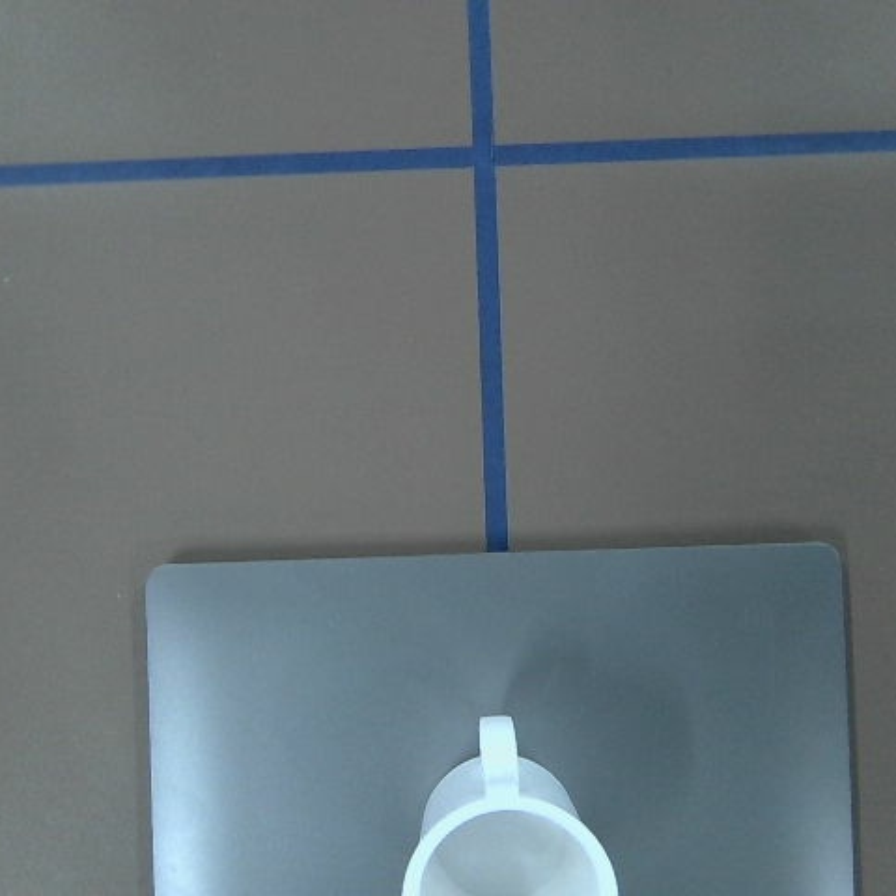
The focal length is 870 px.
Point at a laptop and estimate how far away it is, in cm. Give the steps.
Location: (303, 710)
Edges: (150, 741), (850, 718)
Size in pixels = sqrt((850 - 150)**2 + (741 - 718)**2) = 700 px
Real size ~ 30.9 cm
Depth = focal length * real size / size in pixels = 870 * 30.9 / 700 = 38.4 cm
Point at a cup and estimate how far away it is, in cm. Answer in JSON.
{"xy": [506, 850], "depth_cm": 35.3}
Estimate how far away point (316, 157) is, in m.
0.398
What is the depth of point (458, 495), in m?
0.395
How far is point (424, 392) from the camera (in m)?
0.396
